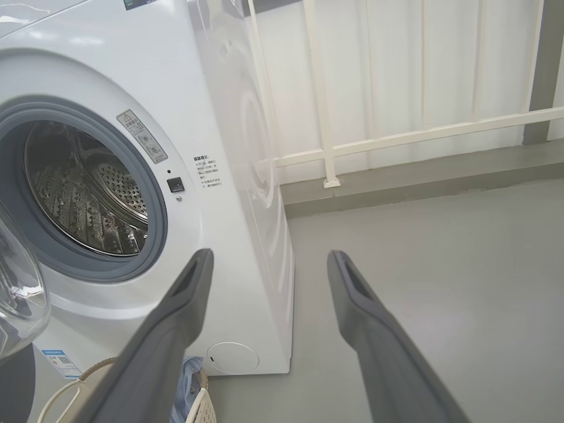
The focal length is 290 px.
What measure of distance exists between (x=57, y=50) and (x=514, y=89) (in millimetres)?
1381

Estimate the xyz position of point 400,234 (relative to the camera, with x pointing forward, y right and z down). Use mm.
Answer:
(1007, 398, 80)

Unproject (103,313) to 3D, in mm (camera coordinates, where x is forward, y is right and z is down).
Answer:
(540, -355, 203)

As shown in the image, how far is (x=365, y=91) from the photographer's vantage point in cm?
111.7

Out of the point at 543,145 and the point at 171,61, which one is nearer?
the point at 171,61

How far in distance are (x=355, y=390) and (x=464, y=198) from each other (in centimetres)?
88.7

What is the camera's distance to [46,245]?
502 mm

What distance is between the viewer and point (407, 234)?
99.9cm

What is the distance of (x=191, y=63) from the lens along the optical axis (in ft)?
1.08

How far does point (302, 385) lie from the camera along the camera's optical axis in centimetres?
58.4

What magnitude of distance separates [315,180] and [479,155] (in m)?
0.69

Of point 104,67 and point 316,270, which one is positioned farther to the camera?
point 316,270

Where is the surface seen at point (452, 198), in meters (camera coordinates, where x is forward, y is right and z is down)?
(1.148, 0.653, -0.050)

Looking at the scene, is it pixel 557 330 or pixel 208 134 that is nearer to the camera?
pixel 208 134

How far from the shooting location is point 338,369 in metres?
0.60

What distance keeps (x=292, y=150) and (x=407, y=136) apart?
44.2 cm

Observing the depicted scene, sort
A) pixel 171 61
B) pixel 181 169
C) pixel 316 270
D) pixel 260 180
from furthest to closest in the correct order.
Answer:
pixel 316 270 > pixel 260 180 > pixel 181 169 > pixel 171 61

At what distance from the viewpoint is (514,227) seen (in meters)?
0.91

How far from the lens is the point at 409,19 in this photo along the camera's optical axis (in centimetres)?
100.2

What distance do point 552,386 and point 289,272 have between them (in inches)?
21.42

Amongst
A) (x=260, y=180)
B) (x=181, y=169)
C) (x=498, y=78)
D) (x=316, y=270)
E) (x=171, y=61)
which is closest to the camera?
(x=171, y=61)

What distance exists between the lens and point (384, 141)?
3.721ft

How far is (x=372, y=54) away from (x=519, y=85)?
0.55 meters
